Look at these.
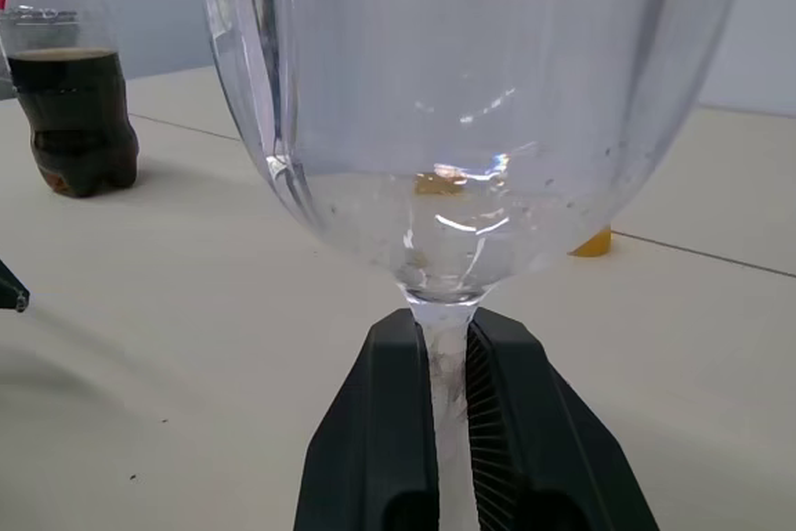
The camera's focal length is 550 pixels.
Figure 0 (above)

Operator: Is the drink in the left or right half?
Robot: left
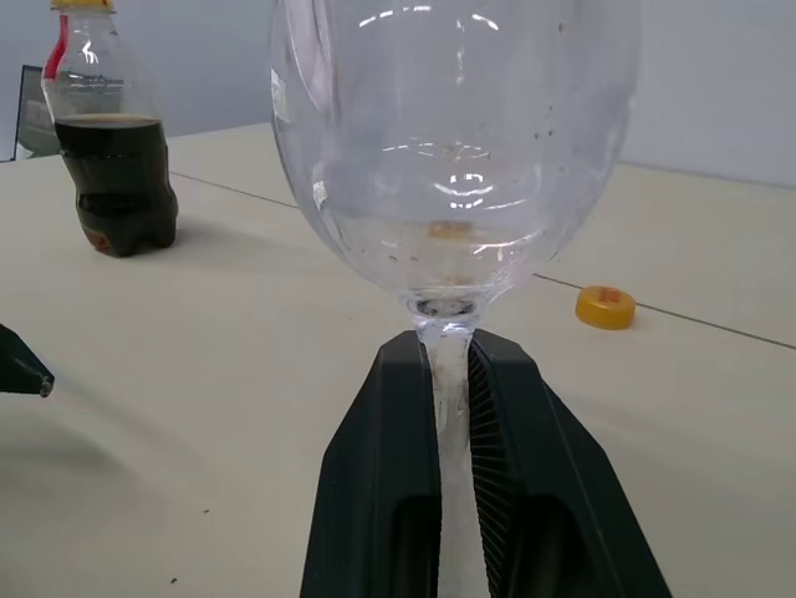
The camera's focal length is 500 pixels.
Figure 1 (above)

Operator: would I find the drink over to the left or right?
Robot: left
